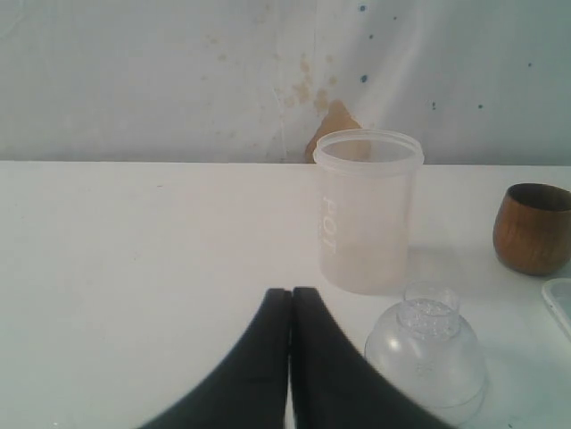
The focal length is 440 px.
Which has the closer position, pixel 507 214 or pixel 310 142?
pixel 507 214

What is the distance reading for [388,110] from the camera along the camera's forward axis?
68.6cm

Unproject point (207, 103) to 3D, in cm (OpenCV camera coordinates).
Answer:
(-12.2, -14.5, 69.8)

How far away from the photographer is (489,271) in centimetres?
44.6

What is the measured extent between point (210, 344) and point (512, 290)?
28.3 cm

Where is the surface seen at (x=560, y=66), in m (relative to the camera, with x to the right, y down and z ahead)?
(0.398, -0.184, 0.638)

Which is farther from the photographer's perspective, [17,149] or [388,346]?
[17,149]

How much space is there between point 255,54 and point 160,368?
18.45 inches

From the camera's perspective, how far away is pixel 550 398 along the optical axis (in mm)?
311

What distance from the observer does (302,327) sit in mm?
93

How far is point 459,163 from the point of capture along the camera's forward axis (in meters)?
0.72

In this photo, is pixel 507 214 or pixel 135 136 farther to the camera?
pixel 135 136

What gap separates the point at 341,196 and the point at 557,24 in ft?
1.55

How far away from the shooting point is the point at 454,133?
2.288 feet

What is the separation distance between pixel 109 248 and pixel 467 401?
38.3 cm

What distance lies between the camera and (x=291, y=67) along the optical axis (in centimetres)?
66.3

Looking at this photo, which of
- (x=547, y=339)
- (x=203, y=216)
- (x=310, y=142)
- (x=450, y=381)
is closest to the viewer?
(x=450, y=381)

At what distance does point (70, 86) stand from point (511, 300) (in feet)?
2.21

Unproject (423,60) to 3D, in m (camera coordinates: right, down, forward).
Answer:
(0.204, -0.196, 0.646)

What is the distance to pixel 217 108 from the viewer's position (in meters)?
0.70

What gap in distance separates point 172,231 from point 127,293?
0.376 feet

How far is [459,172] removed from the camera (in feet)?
2.19

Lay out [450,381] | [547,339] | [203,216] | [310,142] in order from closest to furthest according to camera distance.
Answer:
1. [450,381]
2. [547,339]
3. [203,216]
4. [310,142]
